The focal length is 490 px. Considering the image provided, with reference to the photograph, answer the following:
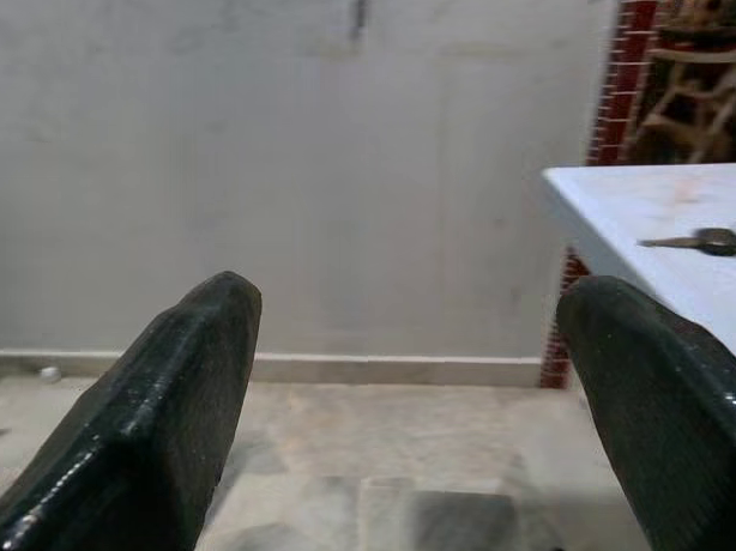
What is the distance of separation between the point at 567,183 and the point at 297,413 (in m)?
0.87

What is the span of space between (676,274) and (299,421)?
0.95 m

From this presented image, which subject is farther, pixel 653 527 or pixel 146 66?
pixel 146 66

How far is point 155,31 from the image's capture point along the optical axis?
887 millimetres

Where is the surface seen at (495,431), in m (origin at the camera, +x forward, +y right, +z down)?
(1.119, 0.295, 0.361)

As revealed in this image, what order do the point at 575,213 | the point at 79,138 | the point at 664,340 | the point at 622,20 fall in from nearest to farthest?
the point at 664,340 < the point at 575,213 < the point at 622,20 < the point at 79,138

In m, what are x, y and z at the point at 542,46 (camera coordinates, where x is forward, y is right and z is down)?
(0.879, 0.321, -0.424)

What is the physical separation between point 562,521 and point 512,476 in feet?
0.41

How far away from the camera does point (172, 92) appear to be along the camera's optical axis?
0.94m

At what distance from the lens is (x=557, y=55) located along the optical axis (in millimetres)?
886

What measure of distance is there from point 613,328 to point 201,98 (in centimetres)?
99.9

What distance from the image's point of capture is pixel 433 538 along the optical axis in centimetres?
91.4

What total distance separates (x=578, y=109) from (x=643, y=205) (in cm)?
52.3

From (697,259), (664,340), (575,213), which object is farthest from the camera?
(575,213)

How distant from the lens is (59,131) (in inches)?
38.61

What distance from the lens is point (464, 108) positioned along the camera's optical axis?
36.58 inches

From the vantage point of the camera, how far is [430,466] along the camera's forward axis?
1.05 metres

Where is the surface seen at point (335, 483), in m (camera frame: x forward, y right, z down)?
(1.016, -0.070, 0.435)

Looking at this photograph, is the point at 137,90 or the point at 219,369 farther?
the point at 137,90

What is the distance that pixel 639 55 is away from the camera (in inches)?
34.05

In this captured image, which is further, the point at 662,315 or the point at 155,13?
the point at 155,13

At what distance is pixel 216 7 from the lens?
2.847 ft

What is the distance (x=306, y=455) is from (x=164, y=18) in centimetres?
92.8
